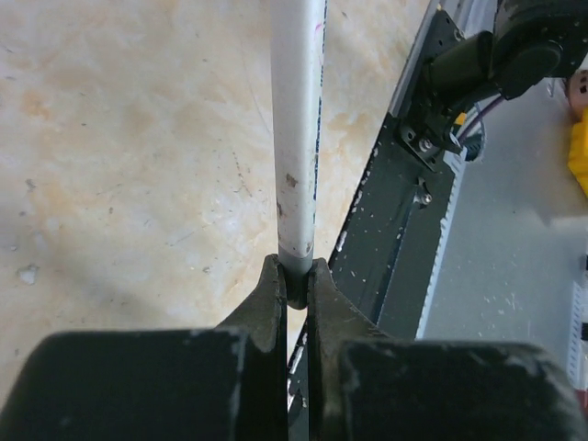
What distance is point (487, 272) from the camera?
417mm

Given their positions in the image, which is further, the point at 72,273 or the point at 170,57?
the point at 170,57

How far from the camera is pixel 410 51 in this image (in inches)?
15.22

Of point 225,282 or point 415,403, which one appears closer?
point 415,403

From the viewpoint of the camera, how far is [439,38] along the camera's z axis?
0.406 metres

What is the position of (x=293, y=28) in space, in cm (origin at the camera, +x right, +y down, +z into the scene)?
(-0.1, -4.0, 7.5)

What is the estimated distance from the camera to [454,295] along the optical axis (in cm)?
37.2

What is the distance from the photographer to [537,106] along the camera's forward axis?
1.860 ft

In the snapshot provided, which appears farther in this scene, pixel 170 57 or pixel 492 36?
pixel 492 36

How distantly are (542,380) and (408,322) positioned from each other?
1.020ft

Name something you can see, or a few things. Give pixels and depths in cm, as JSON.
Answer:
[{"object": "white pen", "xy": [296, 138], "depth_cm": 9.2}]

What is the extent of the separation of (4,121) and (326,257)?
8.38 inches

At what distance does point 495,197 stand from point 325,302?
43.2 centimetres

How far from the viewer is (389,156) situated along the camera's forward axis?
340mm

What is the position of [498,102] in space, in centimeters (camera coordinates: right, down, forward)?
(20.5, -12.2, 36.6)

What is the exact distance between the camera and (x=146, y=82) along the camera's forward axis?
0.215 meters

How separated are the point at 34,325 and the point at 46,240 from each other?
41 mm

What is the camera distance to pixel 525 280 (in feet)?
1.541
